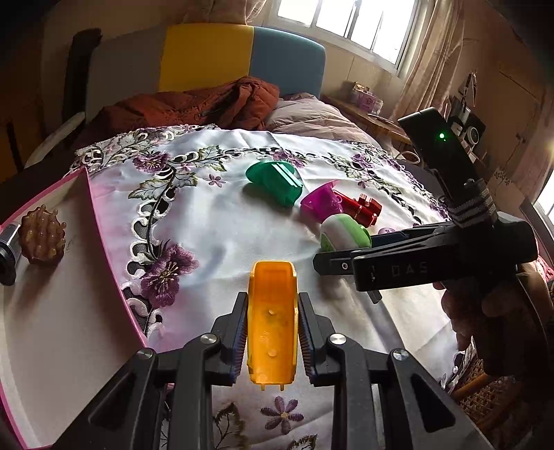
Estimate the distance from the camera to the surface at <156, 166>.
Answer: 10.7 inches
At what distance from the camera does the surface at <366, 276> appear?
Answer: 4.6 inches
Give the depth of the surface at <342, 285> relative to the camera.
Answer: 7.9 inches
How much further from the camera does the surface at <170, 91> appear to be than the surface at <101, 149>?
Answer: 12.9 inches
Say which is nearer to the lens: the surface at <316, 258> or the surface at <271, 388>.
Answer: the surface at <271, 388>
